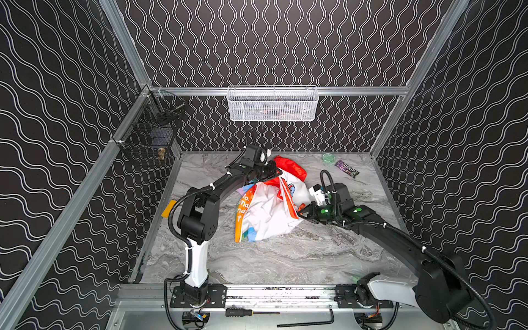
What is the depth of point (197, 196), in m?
0.56
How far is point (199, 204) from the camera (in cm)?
57.7
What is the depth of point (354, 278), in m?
0.80
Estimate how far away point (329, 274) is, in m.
0.81
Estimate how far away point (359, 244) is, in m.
0.89
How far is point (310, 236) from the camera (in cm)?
90.4
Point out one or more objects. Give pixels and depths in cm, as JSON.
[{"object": "purple snack wrapper", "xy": [340, 164], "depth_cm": 115.0}, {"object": "black allen key", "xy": [332, 313], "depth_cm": 71.9}, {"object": "green round lid", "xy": [329, 159], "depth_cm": 117.8}]
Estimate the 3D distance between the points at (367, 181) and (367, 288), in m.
0.59
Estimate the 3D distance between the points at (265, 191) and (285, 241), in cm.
25.8
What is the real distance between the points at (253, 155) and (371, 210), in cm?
42.7
